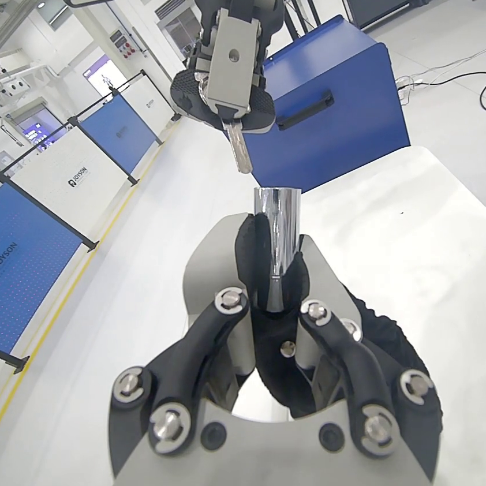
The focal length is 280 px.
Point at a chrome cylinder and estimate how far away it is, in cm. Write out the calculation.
Position in the image: (277, 204)
Endpoints: (277, 187), (277, 311)
Span in the image = 311 - 187 = 124 px
Actual span ≈ 4.8 cm
Depth = focal length · actual span / span in the image = 280 · 4.8 / 124 = 10.8 cm
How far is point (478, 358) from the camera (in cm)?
30.8
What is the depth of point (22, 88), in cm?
452.0
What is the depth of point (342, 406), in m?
0.07
